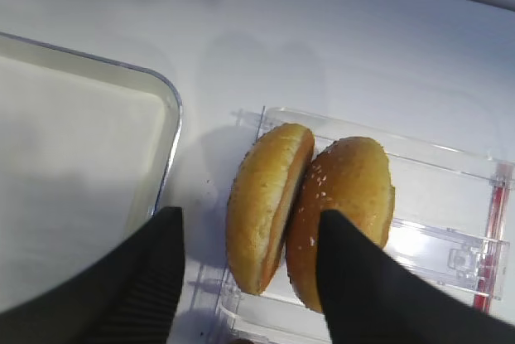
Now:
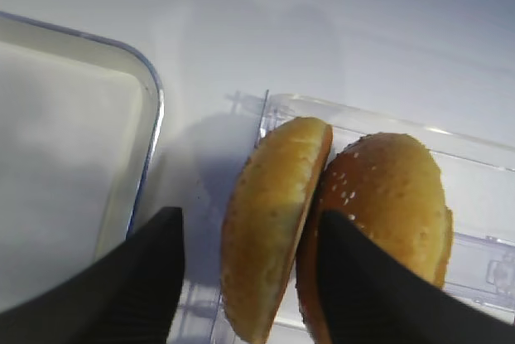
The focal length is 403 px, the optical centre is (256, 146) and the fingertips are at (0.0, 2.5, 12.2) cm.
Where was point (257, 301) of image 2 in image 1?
[252, 251]
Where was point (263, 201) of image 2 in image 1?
[257, 178]
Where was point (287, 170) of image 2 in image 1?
[275, 157]
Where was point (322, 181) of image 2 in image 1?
[305, 174]
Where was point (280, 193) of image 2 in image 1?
[269, 172]
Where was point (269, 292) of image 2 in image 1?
[261, 243]
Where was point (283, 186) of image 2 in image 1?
[271, 167]
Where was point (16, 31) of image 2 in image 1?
[65, 61]
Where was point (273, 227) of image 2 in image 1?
[264, 195]
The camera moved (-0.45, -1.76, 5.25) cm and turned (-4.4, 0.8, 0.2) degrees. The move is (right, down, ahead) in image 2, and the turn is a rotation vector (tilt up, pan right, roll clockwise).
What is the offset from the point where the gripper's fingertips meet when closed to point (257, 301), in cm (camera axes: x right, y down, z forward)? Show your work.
Same point in image 1: (252, 251)
Lens distortion: small
Corrected for the turn = (252, 251) rotated by (4.4, -0.8, -0.2) degrees = (247, 219)
Disparity in y = 219 - 301 = -82 px
Pixels from centre = 219 - 146 = 73 px
Depth = (focal length · move down - pixels from centre · move ahead) / disparity = (403 · (-1.76) - 73 · 5.25) / (-82) = (-709.28 - 383.25) / (-82) = -1092.53 / (-82) = 13.3 cm
Right of the camera = (x - centre x) · depth / focal length = (257 - 256) · 13.3 / 403 = 0.0 cm
Down from the camera = (y - centre y) · depth / focal length = (301 - 146) · 13.3 / 403 = 5.1 cm
Offset = (right, down, depth) - fingertips = (0.0, 5.1, 13.3) - (0.0, 2.5, 12.2) = (0.0, 2.6, 1.1) cm
Between the fingers? no
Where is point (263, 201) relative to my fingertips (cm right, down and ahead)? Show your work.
Same point in image 1: (257, 178)
Lens distortion: small
Corrected for the turn = (257, 178) rotated by (4.4, -0.8, -0.2) degrees = (251, 147)
Disparity in y = 147 - 201 = -54 px
Pixels from centre = 147 - 146 = 1 px
Depth = (focal length · move down - pixels from centre · move ahead) / disparity = (403 · (-1.76) - 1 · 5.25) / (-54) = (-709.28 - 5.25) / (-54) = -714.53 / (-54) = 13.2 cm
Right of the camera = (x - centre x) · depth / focal length = (263 - 256) · 13.2 / 403 = 0.2 cm
Down from the camera = (y - centre y) · depth / focal length = (201 - 146) · 13.2 / 403 = 1.8 cm
Offset = (right, down, depth) - fingertips = (0.2, 1.8, 13.2) - (0.0, 2.5, 12.2) = (0.2, -0.7, 1.0) cm
Between the fingers? maybe
